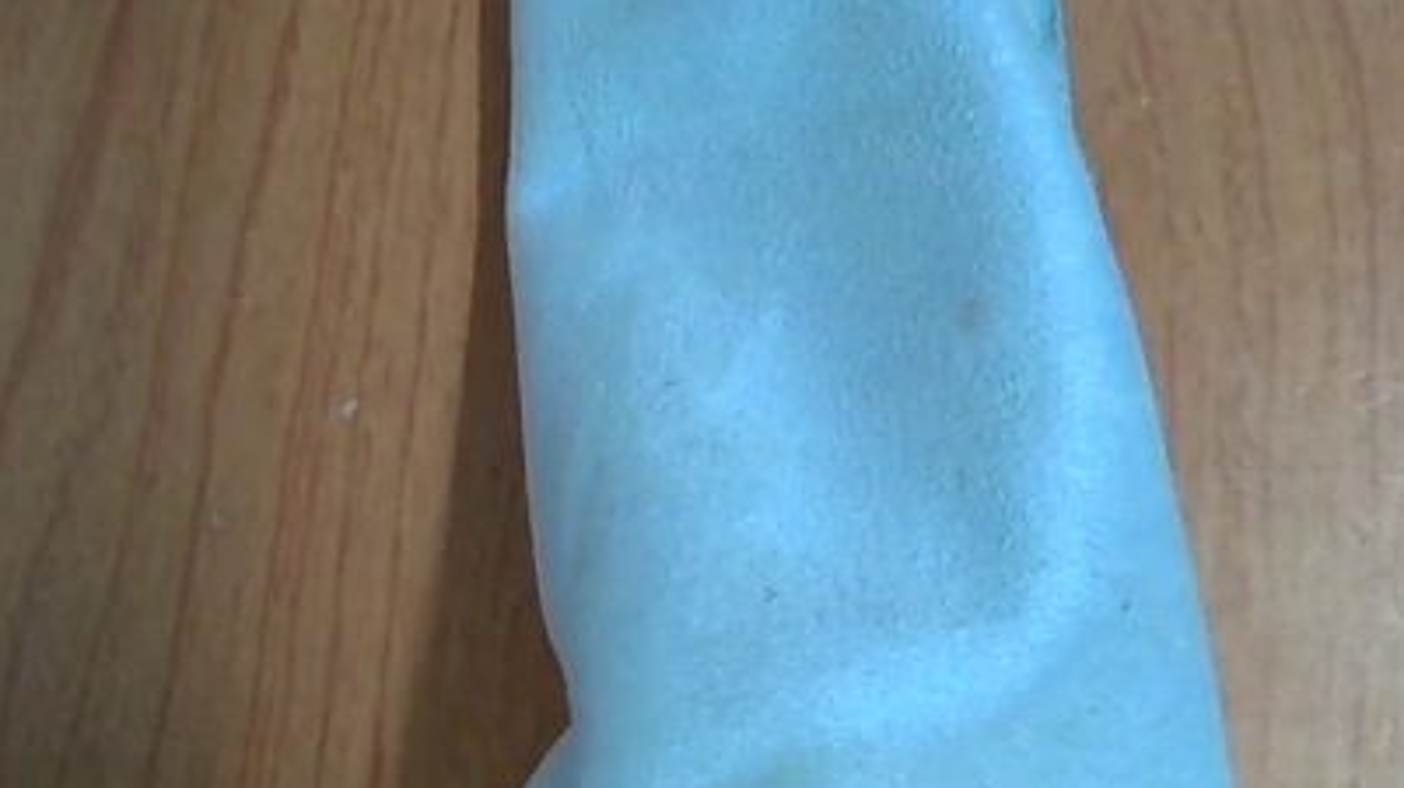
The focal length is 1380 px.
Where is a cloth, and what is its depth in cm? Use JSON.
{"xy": [898, 751], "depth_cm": 10.8}
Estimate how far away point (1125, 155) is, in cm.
12.3
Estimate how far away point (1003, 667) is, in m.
0.108
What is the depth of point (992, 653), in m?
0.108
